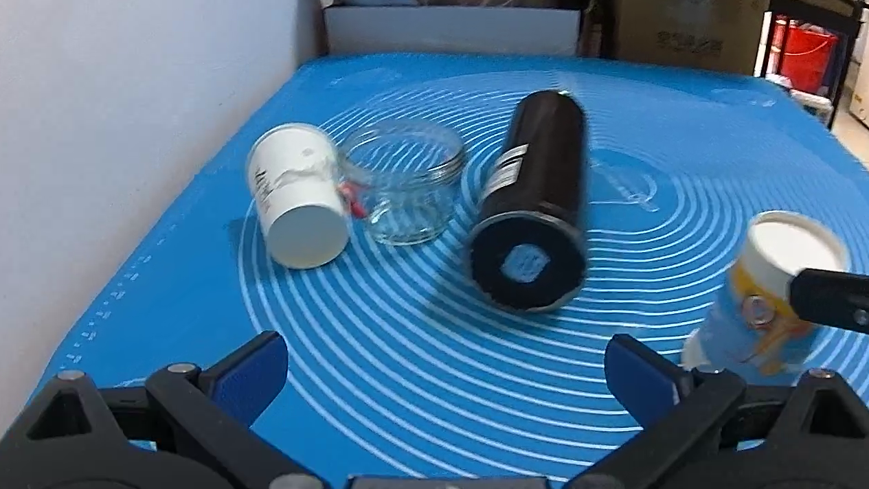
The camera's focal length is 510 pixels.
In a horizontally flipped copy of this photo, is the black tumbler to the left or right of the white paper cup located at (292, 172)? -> left
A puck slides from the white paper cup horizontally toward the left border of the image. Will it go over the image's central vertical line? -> no
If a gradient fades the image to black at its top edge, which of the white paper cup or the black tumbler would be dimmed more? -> the white paper cup
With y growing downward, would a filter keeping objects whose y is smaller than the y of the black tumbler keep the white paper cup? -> yes
